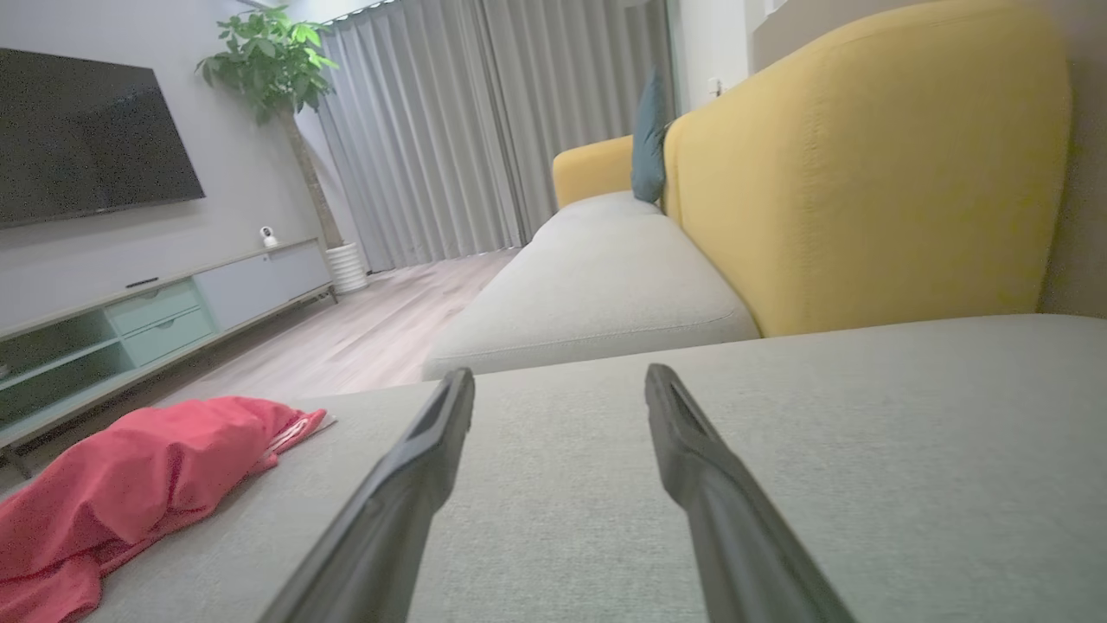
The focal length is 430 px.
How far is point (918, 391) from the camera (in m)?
0.302
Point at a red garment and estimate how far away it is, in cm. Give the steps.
Location: (129, 484)
Edges: (96, 432), (174, 531)
Apparent size = √((174 - 96)² + (531 - 432)²) = 126 px
Actual size ≈ 9.6 cm
Distance from the camera = focal length · actual size / apparent size = 430 · 9.6 / 126 = 32.8 cm
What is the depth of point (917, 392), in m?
0.303
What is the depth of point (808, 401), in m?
0.316
